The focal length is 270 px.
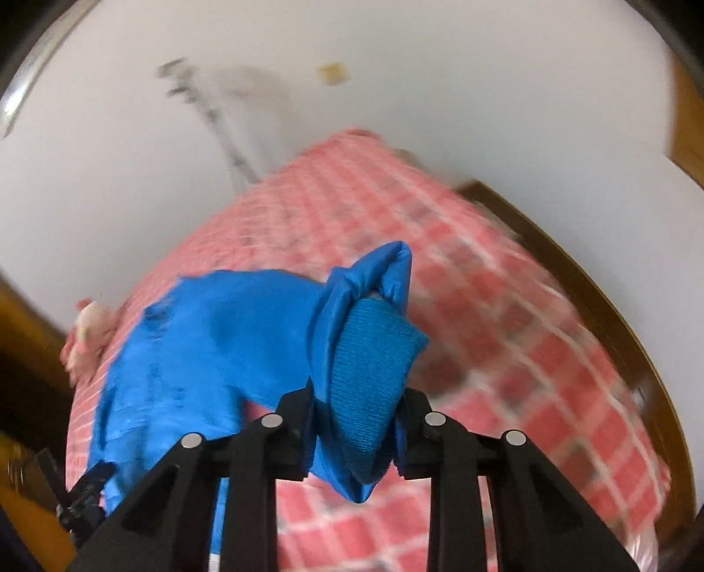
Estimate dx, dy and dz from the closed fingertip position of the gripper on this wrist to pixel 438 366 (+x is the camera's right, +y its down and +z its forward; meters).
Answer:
(0.074, 0.021, 0.094)

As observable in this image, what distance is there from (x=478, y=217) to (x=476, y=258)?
0.070 m

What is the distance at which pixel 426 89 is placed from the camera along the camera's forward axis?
0.905 meters

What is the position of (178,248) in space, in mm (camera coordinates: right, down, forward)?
(-543, -164, 711)

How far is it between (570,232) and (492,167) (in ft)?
1.588

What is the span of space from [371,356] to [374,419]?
0.88 inches

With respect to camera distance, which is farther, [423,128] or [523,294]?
[423,128]

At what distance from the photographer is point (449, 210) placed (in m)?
0.326

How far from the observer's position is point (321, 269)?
1.162ft

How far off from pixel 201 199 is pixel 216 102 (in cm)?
43.5

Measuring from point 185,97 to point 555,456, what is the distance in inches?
51.65

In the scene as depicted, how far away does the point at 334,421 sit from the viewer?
88 millimetres

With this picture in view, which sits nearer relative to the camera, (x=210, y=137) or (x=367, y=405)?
(x=367, y=405)

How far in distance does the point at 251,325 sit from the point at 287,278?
0.252ft

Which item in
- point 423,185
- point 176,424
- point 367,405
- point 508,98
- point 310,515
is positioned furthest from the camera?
point 508,98

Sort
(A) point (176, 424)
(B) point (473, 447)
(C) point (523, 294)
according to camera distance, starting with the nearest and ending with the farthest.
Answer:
(B) point (473, 447), (C) point (523, 294), (A) point (176, 424)

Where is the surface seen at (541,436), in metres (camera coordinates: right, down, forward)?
(0.147, 0.106, 0.152)

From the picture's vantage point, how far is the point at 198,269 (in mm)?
540

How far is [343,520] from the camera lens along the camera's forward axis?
0.172m

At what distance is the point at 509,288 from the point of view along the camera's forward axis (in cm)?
23.3

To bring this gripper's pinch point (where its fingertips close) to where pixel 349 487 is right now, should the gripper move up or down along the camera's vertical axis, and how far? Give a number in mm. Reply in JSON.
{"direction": "down", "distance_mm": 42}

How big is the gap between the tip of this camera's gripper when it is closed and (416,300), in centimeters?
16.0

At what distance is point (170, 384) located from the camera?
0.325 meters

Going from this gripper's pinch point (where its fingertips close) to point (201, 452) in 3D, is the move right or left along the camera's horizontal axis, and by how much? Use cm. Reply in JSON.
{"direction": "left", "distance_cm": 4.4}

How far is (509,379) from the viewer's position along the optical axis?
19.0cm

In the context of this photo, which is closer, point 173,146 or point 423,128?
point 173,146

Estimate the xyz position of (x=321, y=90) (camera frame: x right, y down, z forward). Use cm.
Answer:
(-12.2, -83.8, 83.8)
